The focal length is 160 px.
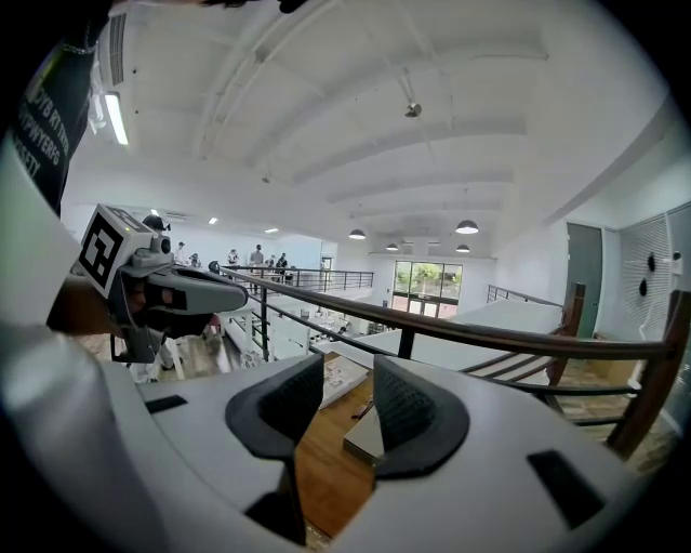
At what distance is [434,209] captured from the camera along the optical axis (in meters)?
4.830

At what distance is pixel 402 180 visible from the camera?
412.7 centimetres

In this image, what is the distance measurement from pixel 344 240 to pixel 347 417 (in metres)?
5.843

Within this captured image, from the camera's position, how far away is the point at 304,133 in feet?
8.732

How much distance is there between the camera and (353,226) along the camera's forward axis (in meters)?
6.045

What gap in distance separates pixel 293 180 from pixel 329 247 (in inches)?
101.75

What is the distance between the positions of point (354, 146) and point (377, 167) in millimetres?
920

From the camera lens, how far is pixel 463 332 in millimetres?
555

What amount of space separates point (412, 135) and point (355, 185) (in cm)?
251.7

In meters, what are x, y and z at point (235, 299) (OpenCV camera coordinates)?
(-0.124, 0.025, 0.162)

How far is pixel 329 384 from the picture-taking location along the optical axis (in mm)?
556

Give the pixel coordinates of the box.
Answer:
(363, 433)

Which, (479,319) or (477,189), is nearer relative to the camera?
(479,319)

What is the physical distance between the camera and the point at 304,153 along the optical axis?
10.965 ft

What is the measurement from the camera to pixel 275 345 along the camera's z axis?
3.553 ft

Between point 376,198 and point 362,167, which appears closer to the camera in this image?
point 362,167

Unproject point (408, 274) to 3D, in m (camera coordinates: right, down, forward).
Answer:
(2.557, -0.089, 6.401)
